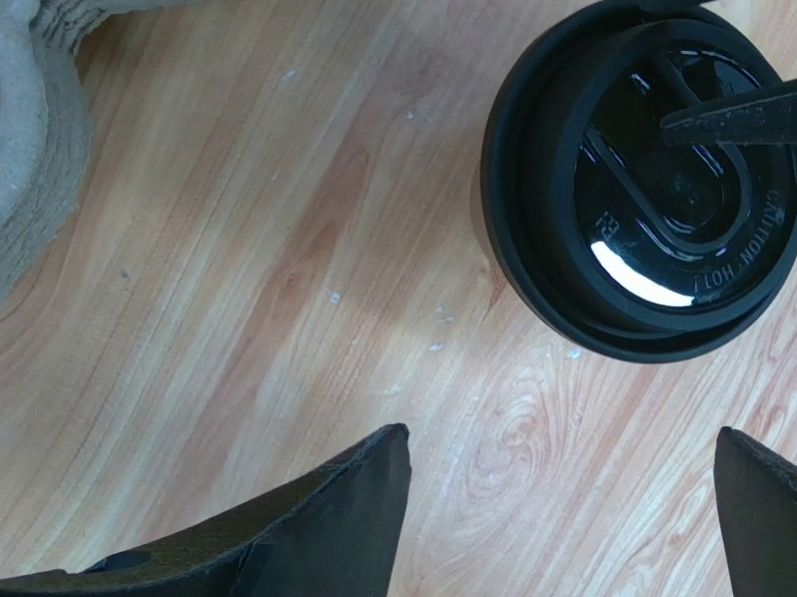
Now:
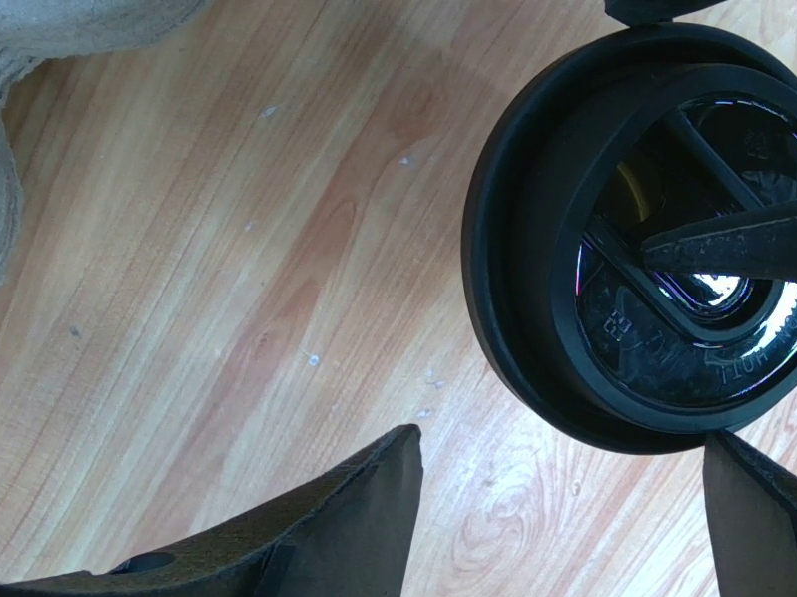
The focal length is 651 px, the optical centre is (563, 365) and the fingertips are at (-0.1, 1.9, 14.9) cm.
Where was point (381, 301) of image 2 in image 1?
[393, 244]
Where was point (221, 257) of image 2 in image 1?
[251, 204]
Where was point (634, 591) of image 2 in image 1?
[638, 518]
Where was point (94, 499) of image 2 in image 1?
[142, 429]
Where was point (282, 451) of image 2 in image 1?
[309, 383]
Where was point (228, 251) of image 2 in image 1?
[257, 199]
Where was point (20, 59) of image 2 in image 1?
[92, 10]
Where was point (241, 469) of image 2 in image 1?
[272, 400]
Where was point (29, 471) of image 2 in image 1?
[85, 403]
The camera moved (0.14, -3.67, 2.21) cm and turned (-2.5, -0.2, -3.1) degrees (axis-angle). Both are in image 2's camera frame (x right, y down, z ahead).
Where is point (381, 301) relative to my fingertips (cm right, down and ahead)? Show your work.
In image 1: (393, 244)
Lens distortion: small
Without the rotation = (393, 244) rotated by (2.5, 0.2, 3.1) degrees = (401, 205)
Parallax in y = 205 - 301 = -96 px
Pixels from centre = 205 - 365 = -160 px
Depth = (focal length * move down - pixels from centre * move ahead) / parallax = (651 * (-3.67) - (-160) * 2.21) / (-96) = (-2389.17 - (-353.6)) / (-96) = -2035.57 / (-96) = 21.2 cm
Right of the camera = (x - centre x) * depth / focal length = (381 - 563) * 21.2 / 651 = -5.9 cm
Down from the camera = (y - centre y) * depth / focal length = (301 - 365) * 21.2 / 651 = -2.1 cm
Offset = (right, down, depth) - fingertips = (-5.9, -2.1, 21.2) - (-0.1, 1.9, 14.9) = (-5.8, -4.0, 6.3) cm
Would the fingertips close on that exact spot? no
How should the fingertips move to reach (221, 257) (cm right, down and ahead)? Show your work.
In image 1: (251, 204)
Lens distortion: small
Without the rotation = (251, 204) rotated by (2.5, 0.2, 3.1) degrees = (260, 157)
Parallax in y = 157 - 257 = -100 px
Pixels from centre = 157 - 365 = -208 px
Depth = (focal length * move down - pixels from centre * move ahead) / parallax = (651 * (-3.67) - (-208) * 2.21) / (-100) = (-2389.17 - (-459.68)) / (-100) = -1929.49 / (-100) = 19.3 cm
Right of the camera = (x - centre x) * depth / focal length = (221 - 563) * 19.3 / 651 = -10.1 cm
Down from the camera = (y - centre y) * depth / focal length = (257 - 365) * 19.3 / 651 = -3.2 cm
Offset = (right, down, depth) - fingertips = (-10.1, -3.2, 19.3) - (-0.1, 1.9, 14.9) = (-10.0, -5.1, 4.4) cm
Would the fingertips close on that exact spot? no
